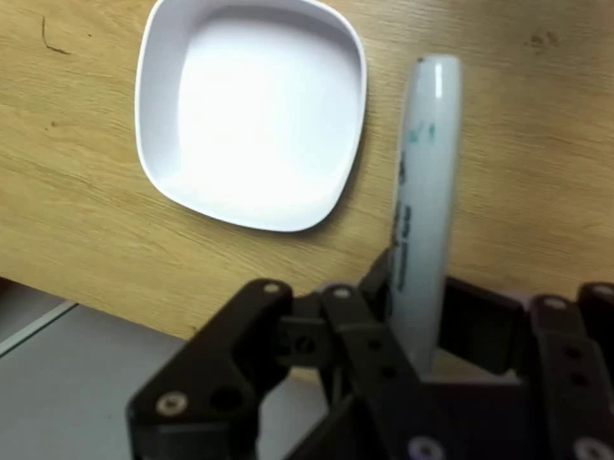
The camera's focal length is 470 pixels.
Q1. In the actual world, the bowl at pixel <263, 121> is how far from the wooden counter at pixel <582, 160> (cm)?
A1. approx. 25.6 cm

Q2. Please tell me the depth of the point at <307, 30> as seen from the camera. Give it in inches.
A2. approx. 14.7 in

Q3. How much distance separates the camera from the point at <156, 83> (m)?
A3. approx. 0.380 m

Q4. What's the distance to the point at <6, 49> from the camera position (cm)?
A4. approx. 44.4 cm

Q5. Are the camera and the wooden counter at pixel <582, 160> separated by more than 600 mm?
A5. no

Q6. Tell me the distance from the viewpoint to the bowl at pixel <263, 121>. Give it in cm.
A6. approx. 40.7 cm

